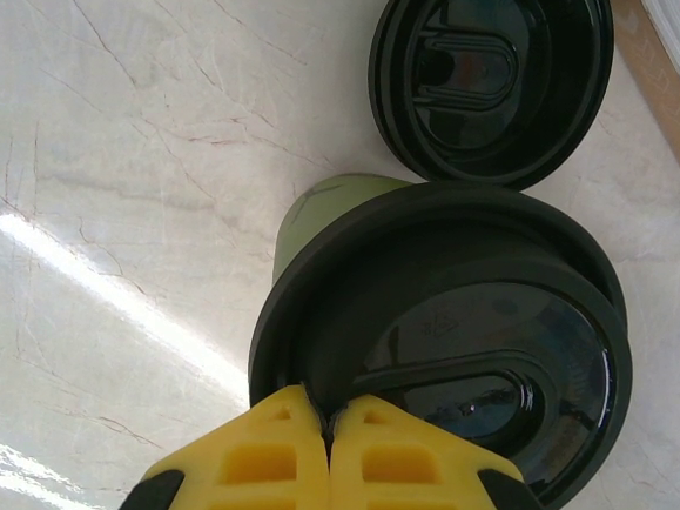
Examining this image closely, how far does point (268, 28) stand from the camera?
0.559ft

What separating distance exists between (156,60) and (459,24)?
0.112 metres

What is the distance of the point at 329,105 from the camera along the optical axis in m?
0.185

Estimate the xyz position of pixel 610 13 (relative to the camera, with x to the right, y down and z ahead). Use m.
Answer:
(0.096, -0.086, 0.163)

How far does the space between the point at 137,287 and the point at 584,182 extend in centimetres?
21.0

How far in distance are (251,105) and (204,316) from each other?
0.093 m

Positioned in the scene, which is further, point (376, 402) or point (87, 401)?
point (87, 401)

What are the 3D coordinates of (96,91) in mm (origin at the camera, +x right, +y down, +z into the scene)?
(-89, -60, 165)

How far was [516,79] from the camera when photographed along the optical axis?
181 mm

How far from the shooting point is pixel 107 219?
18.0 centimetres

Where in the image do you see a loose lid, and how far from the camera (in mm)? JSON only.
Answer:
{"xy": [492, 68], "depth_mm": 176}

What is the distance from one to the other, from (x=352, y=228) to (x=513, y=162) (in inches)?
4.68

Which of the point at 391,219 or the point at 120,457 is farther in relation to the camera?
the point at 120,457

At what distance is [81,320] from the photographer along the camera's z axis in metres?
0.192

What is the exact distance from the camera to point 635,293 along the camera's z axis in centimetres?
25.2

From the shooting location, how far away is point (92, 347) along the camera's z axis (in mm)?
196

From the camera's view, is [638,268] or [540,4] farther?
[638,268]

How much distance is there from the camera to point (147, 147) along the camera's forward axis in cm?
17.5
